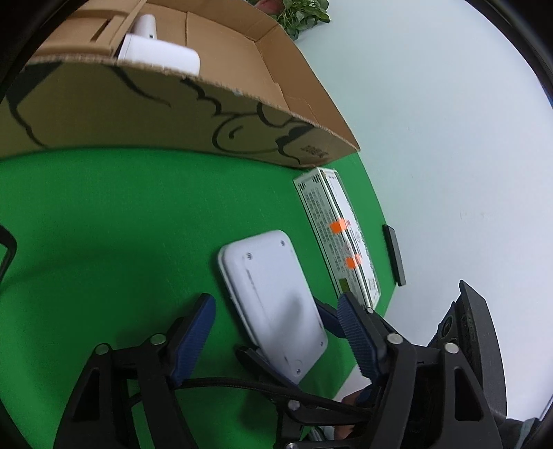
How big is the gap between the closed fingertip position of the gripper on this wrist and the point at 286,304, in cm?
1.0

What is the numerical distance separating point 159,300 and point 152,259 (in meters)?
0.022

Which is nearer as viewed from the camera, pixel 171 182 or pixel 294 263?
pixel 171 182

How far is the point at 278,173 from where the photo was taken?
0.215m

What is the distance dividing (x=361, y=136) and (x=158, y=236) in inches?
26.74

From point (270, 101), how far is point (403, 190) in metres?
0.491

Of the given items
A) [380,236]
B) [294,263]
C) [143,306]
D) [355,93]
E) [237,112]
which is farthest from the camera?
[355,93]

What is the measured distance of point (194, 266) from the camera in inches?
4.68

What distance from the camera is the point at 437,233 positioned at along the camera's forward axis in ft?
1.610

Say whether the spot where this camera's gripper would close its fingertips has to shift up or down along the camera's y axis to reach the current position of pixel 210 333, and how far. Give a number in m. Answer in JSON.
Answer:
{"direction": "down", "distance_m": 0.021}

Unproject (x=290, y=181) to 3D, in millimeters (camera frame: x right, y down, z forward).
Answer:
(16, -64, 228)

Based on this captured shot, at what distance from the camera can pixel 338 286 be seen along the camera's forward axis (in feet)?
0.742

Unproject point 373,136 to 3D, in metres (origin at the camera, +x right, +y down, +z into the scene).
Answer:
(0.309, -0.326, 0.566)

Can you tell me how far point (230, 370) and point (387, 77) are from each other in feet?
2.712

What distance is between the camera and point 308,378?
0.159m

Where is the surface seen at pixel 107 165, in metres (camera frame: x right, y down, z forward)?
(-0.099, -0.043, 0.089)

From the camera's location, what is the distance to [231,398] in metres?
0.104

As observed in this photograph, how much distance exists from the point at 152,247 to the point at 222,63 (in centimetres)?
24.9

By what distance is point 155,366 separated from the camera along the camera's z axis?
55mm

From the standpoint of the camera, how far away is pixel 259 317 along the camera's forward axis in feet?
0.382

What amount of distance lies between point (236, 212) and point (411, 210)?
578 millimetres

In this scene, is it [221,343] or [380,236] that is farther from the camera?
[380,236]

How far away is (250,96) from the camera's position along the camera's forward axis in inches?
3.87

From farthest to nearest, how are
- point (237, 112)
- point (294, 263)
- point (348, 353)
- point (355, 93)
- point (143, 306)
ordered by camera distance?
point (355, 93) → point (348, 353) → point (294, 263) → point (237, 112) → point (143, 306)

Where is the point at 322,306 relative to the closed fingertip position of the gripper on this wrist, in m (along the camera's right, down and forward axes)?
(0.037, 0.019, 0.030)

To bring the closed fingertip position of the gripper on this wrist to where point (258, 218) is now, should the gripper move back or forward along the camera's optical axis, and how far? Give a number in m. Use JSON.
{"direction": "forward", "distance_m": 0.041}
